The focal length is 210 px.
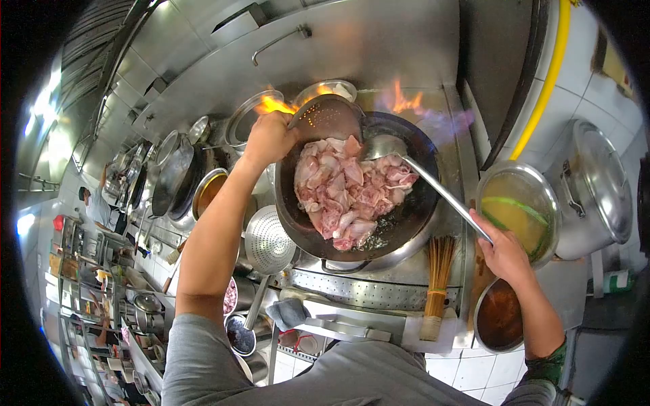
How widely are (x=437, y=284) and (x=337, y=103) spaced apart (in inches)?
20.91

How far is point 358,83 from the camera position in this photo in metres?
0.913

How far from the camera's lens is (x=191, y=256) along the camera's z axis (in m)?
0.239

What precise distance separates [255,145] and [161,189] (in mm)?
1218

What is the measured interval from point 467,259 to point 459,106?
638 millimetres

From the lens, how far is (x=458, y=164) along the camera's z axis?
0.650 metres

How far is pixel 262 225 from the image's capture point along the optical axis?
0.743 metres

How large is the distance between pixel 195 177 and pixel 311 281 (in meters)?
0.812

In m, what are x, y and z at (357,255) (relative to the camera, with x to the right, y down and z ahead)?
(0.047, 0.122, 0.495)

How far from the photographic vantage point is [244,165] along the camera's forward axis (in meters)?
0.282

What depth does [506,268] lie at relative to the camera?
25.7 centimetres

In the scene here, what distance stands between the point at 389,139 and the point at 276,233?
514 mm

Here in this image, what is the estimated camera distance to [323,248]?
0.506 metres

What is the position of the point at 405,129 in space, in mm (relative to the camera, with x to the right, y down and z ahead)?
(206, -233, 590)

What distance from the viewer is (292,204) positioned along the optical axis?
563 mm

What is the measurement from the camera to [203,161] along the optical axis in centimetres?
93.0

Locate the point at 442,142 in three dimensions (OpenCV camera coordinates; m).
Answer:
(0.391, -0.237, 0.685)

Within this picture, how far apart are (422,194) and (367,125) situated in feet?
0.949
